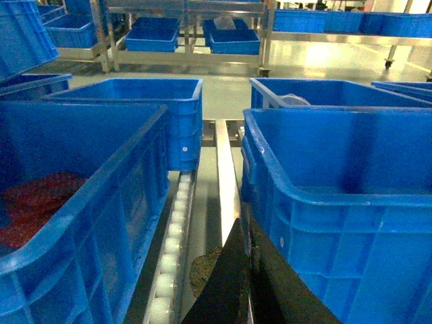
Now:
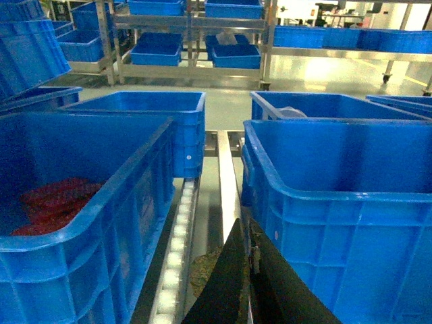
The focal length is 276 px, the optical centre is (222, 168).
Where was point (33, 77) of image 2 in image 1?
[16, 63]
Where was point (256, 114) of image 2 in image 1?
[256, 102]
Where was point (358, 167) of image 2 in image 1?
[366, 159]
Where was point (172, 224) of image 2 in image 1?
[167, 222]
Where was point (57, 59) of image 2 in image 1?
[43, 44]
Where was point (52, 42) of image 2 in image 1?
[37, 25]
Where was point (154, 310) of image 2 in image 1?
[146, 320]
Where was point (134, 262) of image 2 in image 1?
[123, 269]
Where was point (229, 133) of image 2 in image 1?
[227, 122]
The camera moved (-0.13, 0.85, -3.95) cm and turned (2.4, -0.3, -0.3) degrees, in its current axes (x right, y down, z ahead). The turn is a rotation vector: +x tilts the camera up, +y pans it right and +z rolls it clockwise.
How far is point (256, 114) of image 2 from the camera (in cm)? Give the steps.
Same point in image 1: (256, 102)
Lens distortion: small
Without the rotation = (256, 102) rotated by (-2.4, 0.3, 0.3) degrees = (257, 114)
Parallax in x = 257 - 256 = 1 px, too small to triangulate
Estimated depth ~ 94.8 cm
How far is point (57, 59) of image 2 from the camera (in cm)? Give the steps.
Same point in image 1: (43, 44)
Lens distortion: small
Without the rotation = (43, 44) rotated by (-2.4, 0.3, 0.3) degrees = (49, 57)
Parallax in x = 49 - 57 = -8 px, too small to triangulate
Estimated depth ~ 89.9 cm
